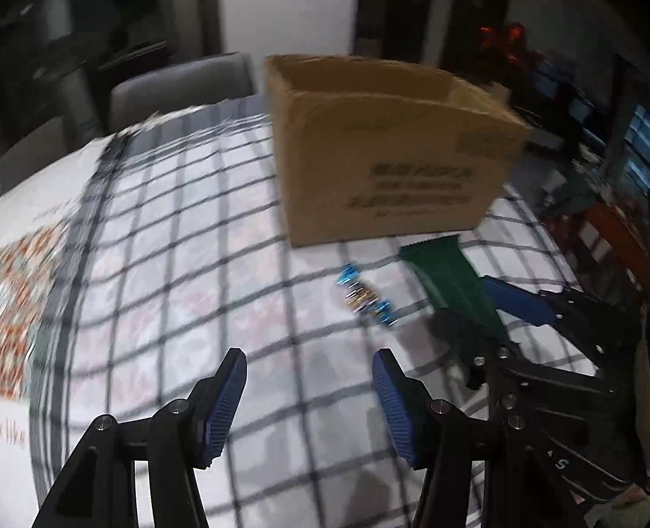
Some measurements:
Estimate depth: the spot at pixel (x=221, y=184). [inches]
Maybe 12.7 in.
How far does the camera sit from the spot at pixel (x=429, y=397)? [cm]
It's about 8.0 cm away.
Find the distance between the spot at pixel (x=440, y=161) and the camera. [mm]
About 204 mm from the camera.
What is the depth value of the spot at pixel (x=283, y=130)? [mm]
The camera is 164 mm from the spot at pixel (x=283, y=130).
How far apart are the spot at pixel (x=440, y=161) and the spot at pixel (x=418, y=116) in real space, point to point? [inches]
That's roughly 2.0 in.
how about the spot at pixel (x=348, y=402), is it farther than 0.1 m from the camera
yes
